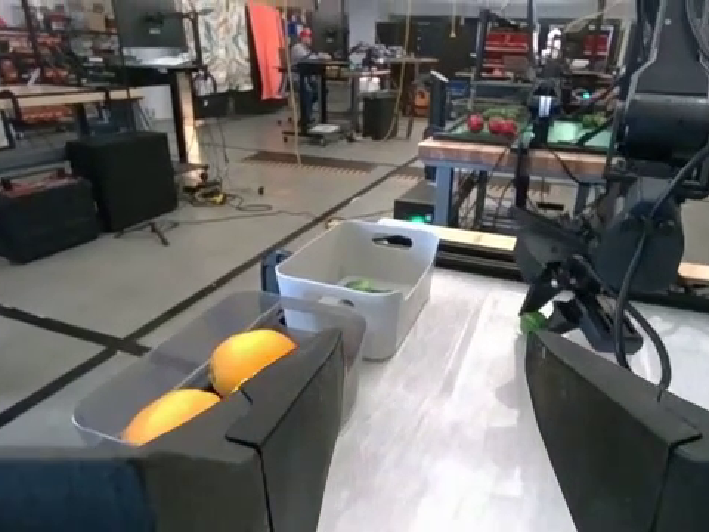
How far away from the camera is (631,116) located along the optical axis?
36.2 centimetres

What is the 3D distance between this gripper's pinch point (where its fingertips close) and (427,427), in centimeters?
32.1

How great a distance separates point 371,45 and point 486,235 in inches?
174.57

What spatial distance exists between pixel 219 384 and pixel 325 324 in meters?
0.105

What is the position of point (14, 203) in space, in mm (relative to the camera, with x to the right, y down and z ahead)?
(-1814, -335, 2716)

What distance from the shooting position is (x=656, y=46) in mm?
376

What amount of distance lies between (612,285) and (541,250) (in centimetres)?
8.0

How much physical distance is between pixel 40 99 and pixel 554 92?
9.461 ft

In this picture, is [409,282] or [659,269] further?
[409,282]

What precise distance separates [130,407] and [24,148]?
3412mm

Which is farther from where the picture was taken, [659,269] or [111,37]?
[111,37]

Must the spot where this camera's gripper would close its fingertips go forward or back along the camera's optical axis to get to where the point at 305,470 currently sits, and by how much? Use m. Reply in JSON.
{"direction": "back", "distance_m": 0.033}

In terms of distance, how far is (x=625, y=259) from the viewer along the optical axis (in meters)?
0.342

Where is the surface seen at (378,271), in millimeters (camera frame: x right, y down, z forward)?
(34, 7, 648)

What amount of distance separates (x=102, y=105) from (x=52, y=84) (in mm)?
360

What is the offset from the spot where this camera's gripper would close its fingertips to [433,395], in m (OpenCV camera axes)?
(0.054, 0.101, 0.333)

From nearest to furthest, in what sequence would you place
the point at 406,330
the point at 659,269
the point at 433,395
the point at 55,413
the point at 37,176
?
the point at 659,269
the point at 433,395
the point at 406,330
the point at 55,413
the point at 37,176

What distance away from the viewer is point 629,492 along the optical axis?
0.211ft

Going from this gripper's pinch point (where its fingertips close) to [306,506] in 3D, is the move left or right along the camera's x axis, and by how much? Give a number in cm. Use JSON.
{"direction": "left", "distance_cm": 2.8}

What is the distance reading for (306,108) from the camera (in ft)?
16.722

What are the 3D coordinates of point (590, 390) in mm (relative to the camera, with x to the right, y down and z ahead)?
(38, 20, 74)

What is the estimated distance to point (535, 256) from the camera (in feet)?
1.367

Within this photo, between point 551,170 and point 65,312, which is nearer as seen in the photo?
point 551,170

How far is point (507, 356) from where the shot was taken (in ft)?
1.614

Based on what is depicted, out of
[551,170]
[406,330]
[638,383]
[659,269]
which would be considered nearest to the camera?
[638,383]

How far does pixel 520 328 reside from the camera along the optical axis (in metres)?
0.539

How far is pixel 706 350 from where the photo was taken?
0.490 metres
